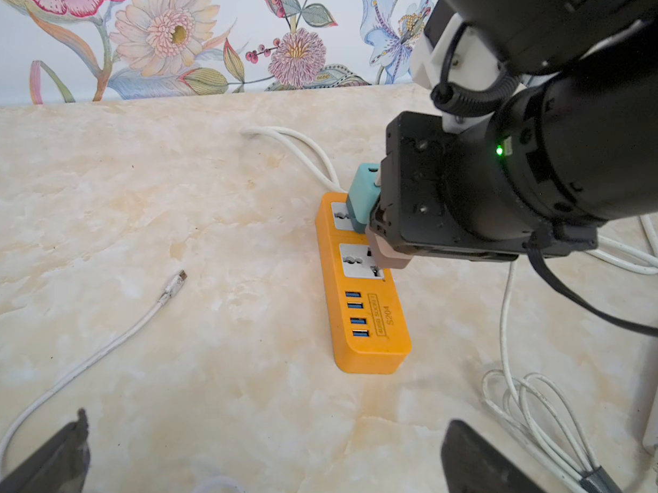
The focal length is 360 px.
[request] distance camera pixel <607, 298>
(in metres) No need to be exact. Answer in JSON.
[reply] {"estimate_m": 0.40}
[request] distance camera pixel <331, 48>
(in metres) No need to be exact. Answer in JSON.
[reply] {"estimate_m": 0.56}
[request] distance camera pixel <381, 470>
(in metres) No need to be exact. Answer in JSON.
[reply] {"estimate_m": 0.25}
